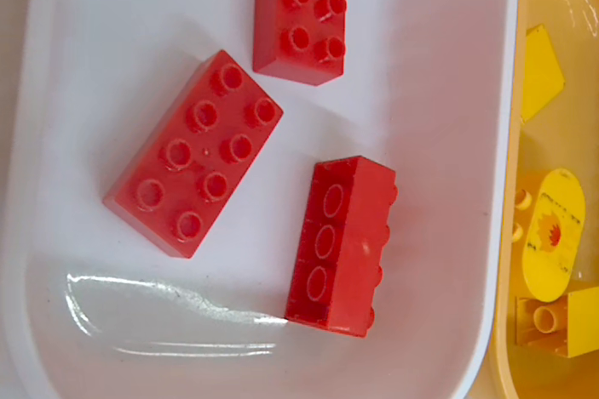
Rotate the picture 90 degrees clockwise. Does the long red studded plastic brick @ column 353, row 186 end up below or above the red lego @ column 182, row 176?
below
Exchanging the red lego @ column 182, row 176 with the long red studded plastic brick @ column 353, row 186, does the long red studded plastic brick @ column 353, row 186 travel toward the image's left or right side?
left
